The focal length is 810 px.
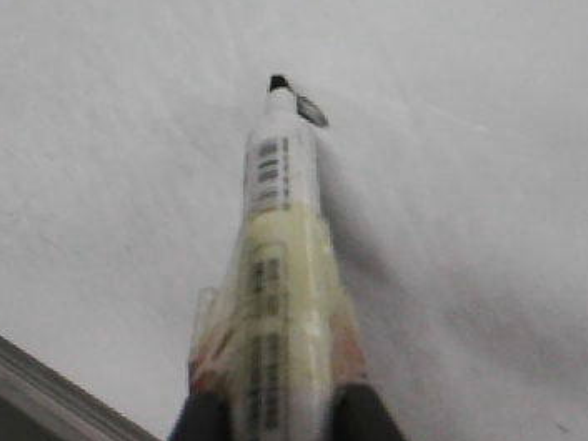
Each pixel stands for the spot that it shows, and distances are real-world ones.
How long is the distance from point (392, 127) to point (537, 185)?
3.2cm

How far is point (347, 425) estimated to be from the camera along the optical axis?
0.340 ft

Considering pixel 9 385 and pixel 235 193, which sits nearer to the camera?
pixel 235 193

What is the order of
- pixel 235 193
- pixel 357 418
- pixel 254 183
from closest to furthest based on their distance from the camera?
pixel 357 418 < pixel 254 183 < pixel 235 193

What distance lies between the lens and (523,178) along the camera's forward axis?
16.4 cm

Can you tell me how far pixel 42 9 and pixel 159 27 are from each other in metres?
0.038

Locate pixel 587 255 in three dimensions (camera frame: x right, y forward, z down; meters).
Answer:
(0.057, 0.162, 0.007)

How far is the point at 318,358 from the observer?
112mm

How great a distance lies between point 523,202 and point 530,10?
3.7 cm

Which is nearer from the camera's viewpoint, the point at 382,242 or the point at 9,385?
the point at 382,242

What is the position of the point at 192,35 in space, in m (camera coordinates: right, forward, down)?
(-0.024, 0.193, -0.044)

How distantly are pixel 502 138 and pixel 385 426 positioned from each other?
0.078 m

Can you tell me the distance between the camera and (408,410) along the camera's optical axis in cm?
19.3

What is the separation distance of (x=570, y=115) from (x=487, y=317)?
4.7cm

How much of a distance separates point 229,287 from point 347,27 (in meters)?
0.071

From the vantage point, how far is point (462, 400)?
185mm

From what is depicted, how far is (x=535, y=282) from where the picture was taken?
6.64 inches

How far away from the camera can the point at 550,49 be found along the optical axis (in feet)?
0.506

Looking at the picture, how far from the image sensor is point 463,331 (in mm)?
180

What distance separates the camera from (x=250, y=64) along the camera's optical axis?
0.614ft

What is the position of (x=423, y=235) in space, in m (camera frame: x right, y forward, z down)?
(0.028, 0.178, 0.003)

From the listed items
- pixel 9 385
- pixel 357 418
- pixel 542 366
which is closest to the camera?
pixel 357 418

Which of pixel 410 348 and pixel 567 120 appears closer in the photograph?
pixel 567 120
